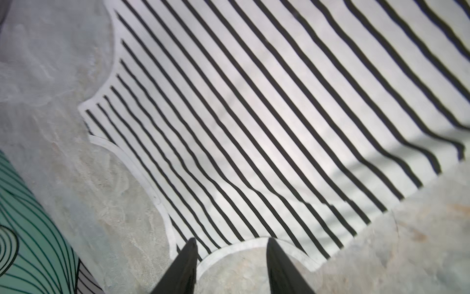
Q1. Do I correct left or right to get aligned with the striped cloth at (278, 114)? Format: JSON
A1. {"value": "right"}

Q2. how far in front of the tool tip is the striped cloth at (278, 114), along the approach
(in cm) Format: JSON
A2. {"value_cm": 11.9}

